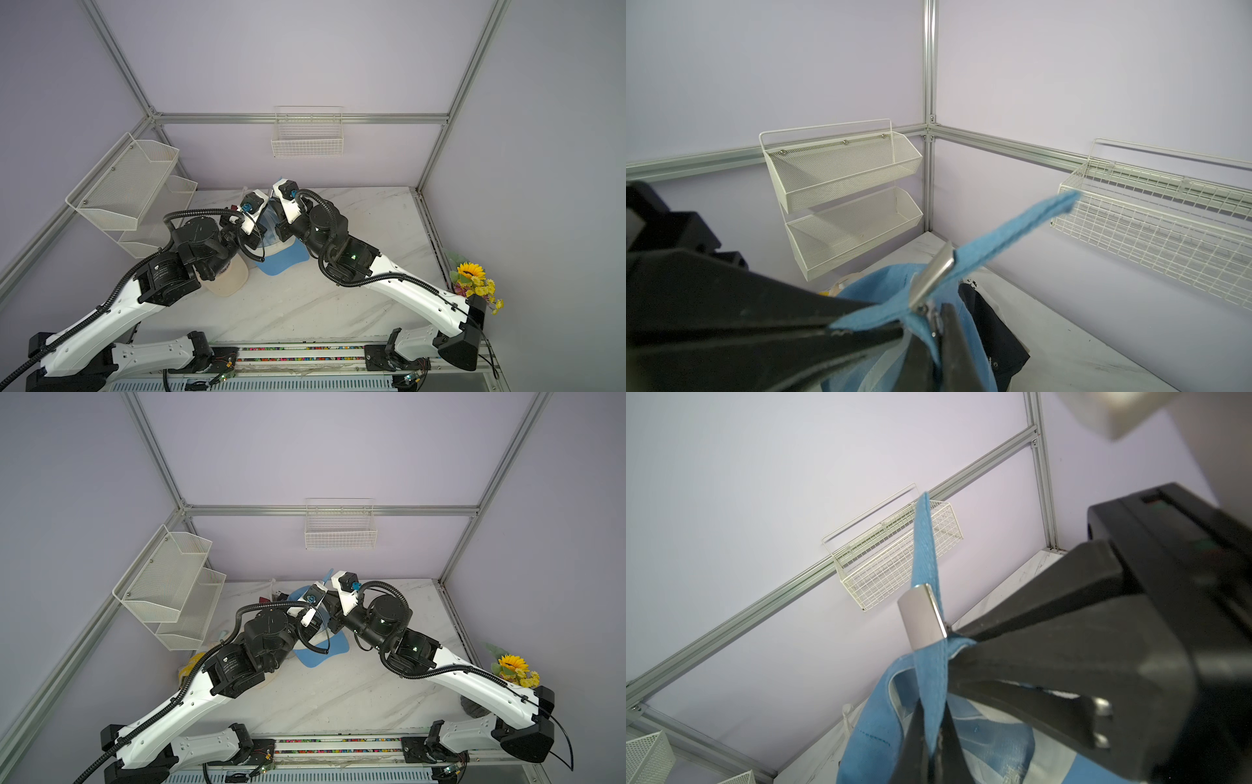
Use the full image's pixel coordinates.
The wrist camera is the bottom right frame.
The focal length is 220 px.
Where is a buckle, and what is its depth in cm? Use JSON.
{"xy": [921, 622], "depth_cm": 8.1}
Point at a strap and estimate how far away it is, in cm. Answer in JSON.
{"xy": [923, 554], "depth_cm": 8.5}
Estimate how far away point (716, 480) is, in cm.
39.8
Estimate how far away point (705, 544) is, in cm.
42.0
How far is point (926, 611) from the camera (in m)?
0.08
